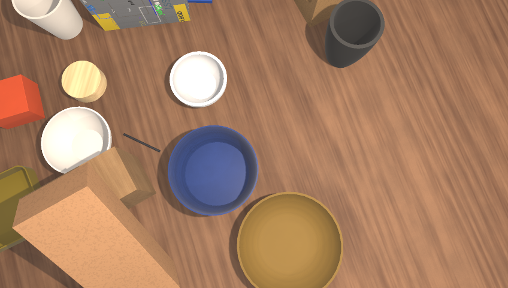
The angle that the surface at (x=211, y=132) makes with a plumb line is 12 degrees.
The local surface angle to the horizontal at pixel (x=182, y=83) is 43 degrees.
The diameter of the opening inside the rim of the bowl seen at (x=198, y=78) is 7.5 centimeters.
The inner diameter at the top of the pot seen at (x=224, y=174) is 11.7 centimeters.
